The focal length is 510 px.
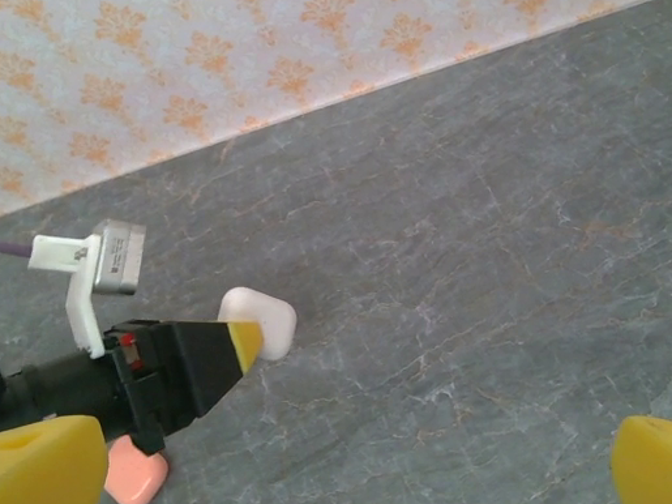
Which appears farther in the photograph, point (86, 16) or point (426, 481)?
point (86, 16)

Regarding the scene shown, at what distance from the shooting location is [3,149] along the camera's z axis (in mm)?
670

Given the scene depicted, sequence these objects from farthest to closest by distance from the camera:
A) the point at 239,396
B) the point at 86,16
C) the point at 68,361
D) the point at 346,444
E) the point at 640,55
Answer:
the point at 86,16, the point at 640,55, the point at 239,396, the point at 346,444, the point at 68,361

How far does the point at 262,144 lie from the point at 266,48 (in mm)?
108

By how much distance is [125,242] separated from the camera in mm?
301

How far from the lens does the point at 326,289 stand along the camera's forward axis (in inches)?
18.37

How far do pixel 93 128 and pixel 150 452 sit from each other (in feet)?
1.649

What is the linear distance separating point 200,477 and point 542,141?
1.376ft

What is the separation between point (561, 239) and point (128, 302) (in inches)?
17.01

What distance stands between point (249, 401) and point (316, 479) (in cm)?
9.0

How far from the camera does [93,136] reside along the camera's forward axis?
661mm

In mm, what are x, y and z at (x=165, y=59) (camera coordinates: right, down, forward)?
(-194, -219, 582)

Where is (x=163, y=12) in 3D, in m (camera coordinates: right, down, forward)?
(-0.182, -0.253, 0.540)

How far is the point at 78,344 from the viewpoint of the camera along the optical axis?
0.294 meters

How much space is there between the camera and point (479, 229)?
0.445 meters

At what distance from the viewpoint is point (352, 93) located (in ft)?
2.071

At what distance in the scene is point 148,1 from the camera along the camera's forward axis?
1.742ft

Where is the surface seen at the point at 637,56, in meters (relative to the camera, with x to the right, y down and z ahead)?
(0.298, -0.193, 0.487)

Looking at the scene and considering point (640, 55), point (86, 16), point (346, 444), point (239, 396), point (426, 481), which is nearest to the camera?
point (426, 481)

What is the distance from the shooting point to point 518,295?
1.308 feet

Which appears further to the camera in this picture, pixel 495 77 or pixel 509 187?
pixel 495 77

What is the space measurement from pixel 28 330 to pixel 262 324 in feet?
1.200
